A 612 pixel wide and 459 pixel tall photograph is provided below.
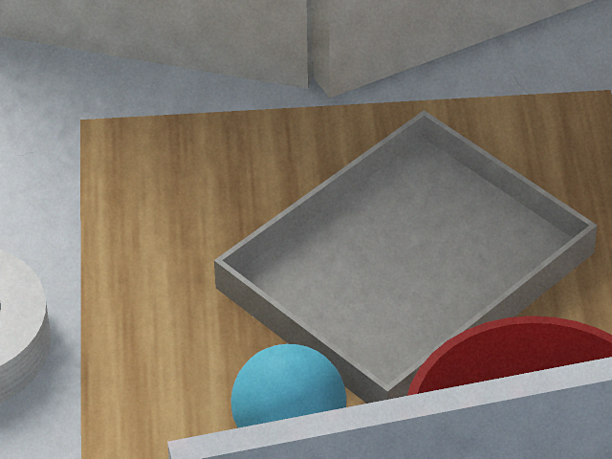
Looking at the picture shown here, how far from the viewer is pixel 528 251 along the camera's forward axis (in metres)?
0.854

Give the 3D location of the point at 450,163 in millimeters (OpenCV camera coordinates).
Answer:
(56, -26, 887)

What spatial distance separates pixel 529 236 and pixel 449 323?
54 mm

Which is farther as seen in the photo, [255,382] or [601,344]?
[255,382]

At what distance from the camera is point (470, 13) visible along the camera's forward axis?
922mm

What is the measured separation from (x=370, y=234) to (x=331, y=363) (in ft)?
0.305

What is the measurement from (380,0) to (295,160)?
0.232 feet

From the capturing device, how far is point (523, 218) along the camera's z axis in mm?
866

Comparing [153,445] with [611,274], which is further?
[611,274]

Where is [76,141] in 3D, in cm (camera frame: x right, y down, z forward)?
(-9.1, -3.5, 90.4)

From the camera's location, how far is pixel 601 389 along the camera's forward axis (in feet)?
1.745

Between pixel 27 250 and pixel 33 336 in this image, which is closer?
pixel 33 336

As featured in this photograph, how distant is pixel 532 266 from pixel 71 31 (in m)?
0.221

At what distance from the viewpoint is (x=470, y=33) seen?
93.1 cm

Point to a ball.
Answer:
[285, 385]

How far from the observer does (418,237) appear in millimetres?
860

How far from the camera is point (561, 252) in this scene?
83.7 centimetres

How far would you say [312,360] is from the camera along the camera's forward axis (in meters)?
0.773
